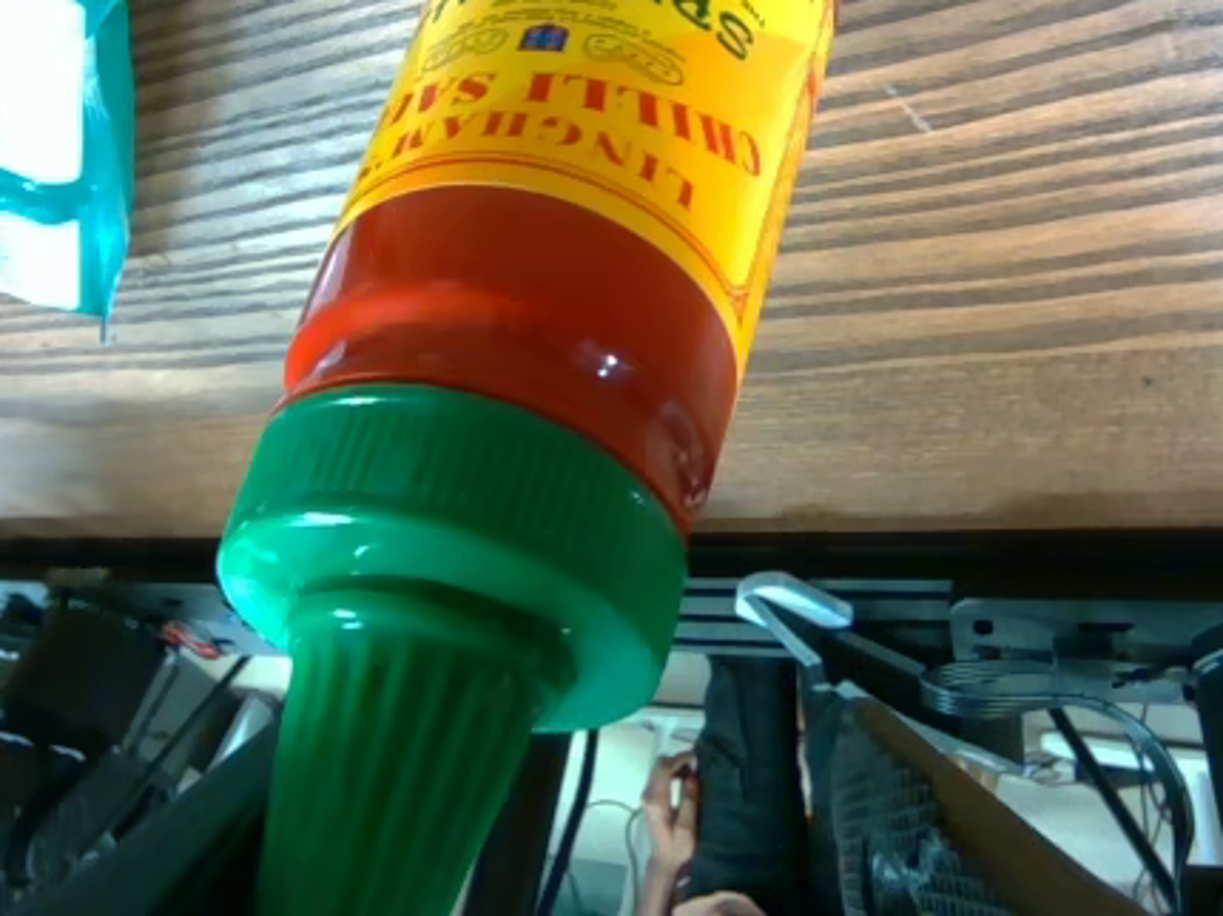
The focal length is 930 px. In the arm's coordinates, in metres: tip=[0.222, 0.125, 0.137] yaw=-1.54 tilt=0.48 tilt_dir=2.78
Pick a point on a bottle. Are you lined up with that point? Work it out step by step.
Bottle: pixel (482, 470)
Spot straight below the gripper: (738, 23)
Offset right in the picture ~ -0.011 m
Offset up in the picture ~ 0.034 m, ignoring height (the point only appears below the landing spot because of the viewpoint)
Picture right, in the arm's axes = (cos(yaw), sin(yaw)) = (cos(-1.54), sin(-1.54)) = (0.031, -1.000)
Picture up, in the arm's axes = (-sin(yaw), cos(yaw)) = (1.000, 0.031)
Move = offset right * picture right + offset up * picture up = -0.011 * (0.031, -1.000) + 0.034 * (1.000, 0.031) = (0.034, 0.012) m
Goal = tip + move = (0.222, 0.125) + (0.034, 0.012) = (0.256, 0.137) m
Length of the move = sqrt(0.034**2 + 0.012**2) = 0.036 m
Lined up (within 0.02 m)? 0.036 >= 0.02, so no
